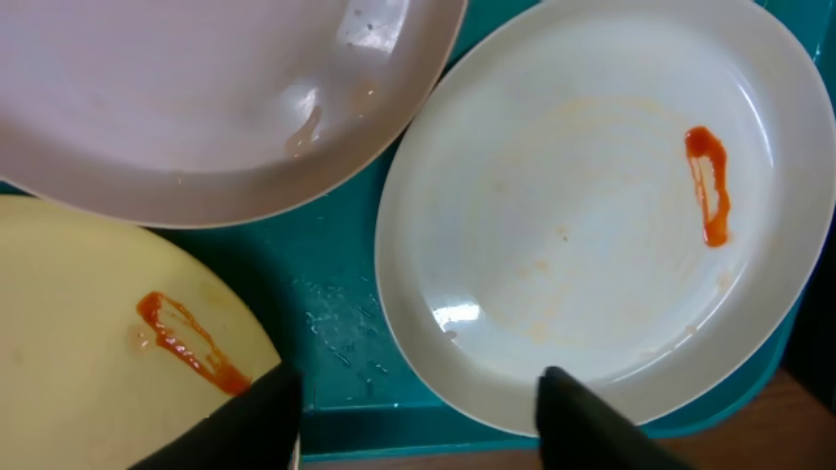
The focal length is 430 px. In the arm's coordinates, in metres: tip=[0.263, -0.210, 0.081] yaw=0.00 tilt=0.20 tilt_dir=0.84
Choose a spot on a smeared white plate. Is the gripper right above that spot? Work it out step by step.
Smeared white plate: pixel (550, 266)
Going straight down, the gripper lands at: (392, 269)
Gap right in the picture ~ 0.070 m
Gap up in the picture ~ -0.007 m
Picture right, in the arm's axes = (cos(yaw), sin(yaw)) = (cos(0.00), sin(0.00)) = (1.000, 0.000)
Picture up, in the arm's axes = (-sin(yaw), cos(yaw)) = (0.000, 1.000)
Move = gap right * picture right + gap up * picture up = 0.070 * (1.000, 0.000) + (-0.007) * (0.000, 1.000) = (0.070, -0.007) m
Target = tip + move = (0.263, -0.210) + (0.070, -0.007) = (0.333, -0.217) m
Length of the move = sqrt(0.070**2 + (-0.007)**2) = 0.070 m
Lined up (within 0.02 m)? 0.070 >= 0.02, so no
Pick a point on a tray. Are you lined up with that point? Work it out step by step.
Tray: pixel (294, 259)
Going straight down, the gripper lands at: (392, 269)
Gap right in the picture ~ -0.039 m
Gap up in the picture ~ -0.001 m
Picture right, in the arm's axes = (cos(yaw), sin(yaw)) = (cos(0.00), sin(0.00)) = (1.000, 0.000)
Picture up, in the arm's axes = (-sin(yaw), cos(yaw)) = (0.000, 1.000)
Move = gap right * picture right + gap up * picture up = -0.039 * (1.000, 0.000) + (-0.001) * (0.000, 1.000) = (-0.039, -0.001) m
Target = tip + move = (0.263, -0.210) + (-0.039, -0.001) = (0.224, -0.211) m
Length of the move = sqrt((-0.039)**2 + (-0.001)**2) = 0.039 m
Lined up (within 0.02 m)? 0.039 >= 0.02, so no
